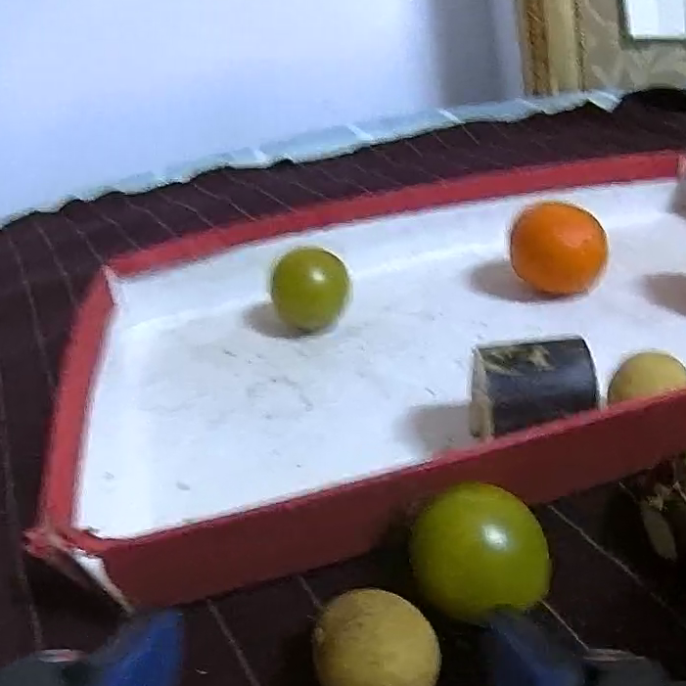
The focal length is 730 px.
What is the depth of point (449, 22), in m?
0.773
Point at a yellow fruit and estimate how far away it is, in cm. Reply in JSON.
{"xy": [649, 378], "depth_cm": 19.9}
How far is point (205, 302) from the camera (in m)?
0.325
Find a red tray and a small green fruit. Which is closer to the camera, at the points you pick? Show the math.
Red tray: pixel (534, 467), depth ≈ 18.1 cm
Small green fruit: pixel (308, 290), depth ≈ 28.4 cm
Comparison: 18.1 < 28.4
Closer: red tray
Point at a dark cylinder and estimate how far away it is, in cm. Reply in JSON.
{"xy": [529, 384], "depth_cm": 19.5}
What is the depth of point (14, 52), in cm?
72.6
